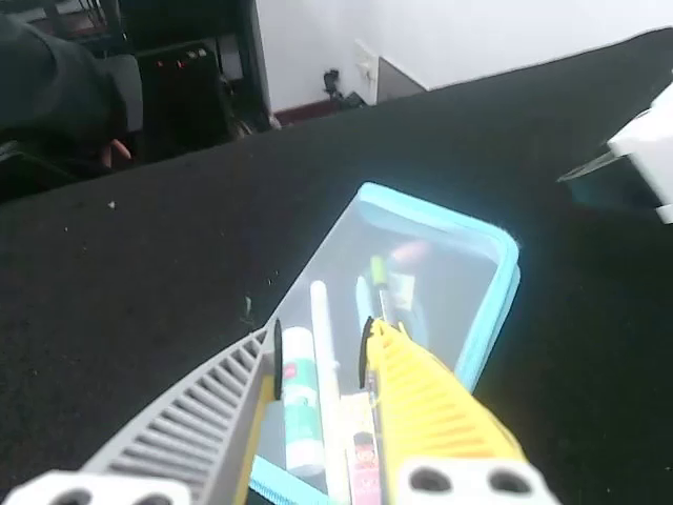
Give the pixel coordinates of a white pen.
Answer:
(322, 337)

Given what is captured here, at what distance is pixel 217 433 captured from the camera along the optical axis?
8.7 cm

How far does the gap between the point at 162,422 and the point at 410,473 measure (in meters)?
0.045

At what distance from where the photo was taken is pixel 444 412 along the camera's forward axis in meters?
0.094

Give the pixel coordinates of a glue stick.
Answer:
(300,405)

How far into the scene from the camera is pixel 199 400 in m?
0.095

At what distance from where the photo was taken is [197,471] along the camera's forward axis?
7.9 centimetres

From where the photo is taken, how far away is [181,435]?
0.277ft

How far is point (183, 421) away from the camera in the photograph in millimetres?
88

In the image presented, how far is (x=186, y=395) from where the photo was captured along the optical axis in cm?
9.6

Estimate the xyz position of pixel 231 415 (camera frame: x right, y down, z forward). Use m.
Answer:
(-0.020, 0.031, 0.092)

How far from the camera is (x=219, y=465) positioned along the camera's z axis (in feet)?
0.265

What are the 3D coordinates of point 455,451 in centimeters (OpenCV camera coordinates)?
(2.1, 3.5, 8.5)
